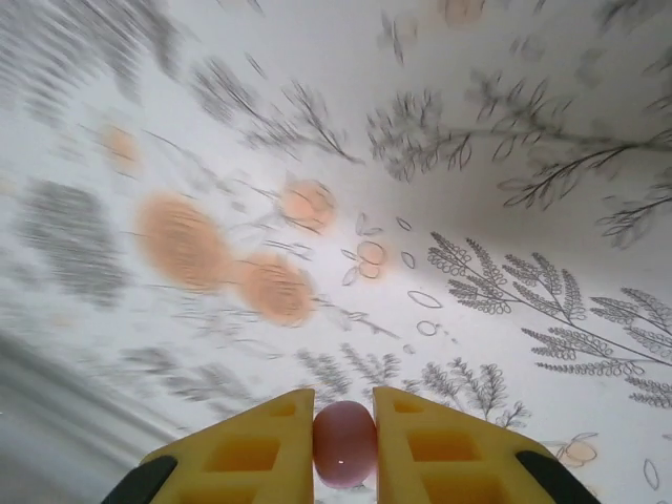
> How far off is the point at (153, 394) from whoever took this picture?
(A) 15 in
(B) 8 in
B
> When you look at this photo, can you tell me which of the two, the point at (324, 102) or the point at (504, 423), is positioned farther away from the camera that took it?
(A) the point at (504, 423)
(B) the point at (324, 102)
A
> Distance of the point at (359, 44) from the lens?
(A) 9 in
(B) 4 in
B
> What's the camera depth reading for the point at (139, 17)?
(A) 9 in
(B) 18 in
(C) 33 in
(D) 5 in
D
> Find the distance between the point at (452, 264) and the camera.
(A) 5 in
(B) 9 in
A
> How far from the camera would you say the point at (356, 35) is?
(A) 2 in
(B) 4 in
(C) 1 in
B
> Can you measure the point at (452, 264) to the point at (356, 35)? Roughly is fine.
3 in
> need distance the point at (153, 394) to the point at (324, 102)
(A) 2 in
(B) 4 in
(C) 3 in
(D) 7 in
D
